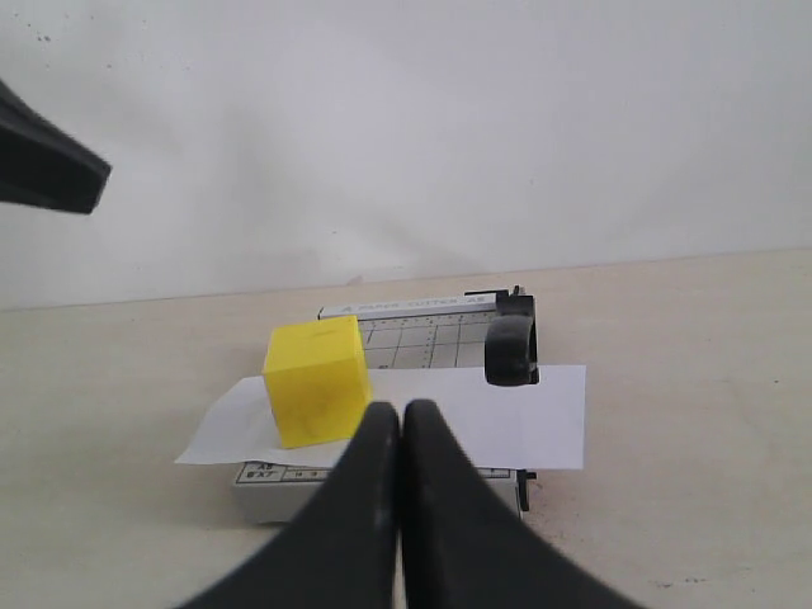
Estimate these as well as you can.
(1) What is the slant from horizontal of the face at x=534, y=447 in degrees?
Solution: 6 degrees
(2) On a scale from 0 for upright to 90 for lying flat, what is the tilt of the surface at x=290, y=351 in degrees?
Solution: 88 degrees
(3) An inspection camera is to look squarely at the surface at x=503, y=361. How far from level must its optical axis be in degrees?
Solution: 44 degrees
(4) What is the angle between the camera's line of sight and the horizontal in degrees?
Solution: 27 degrees
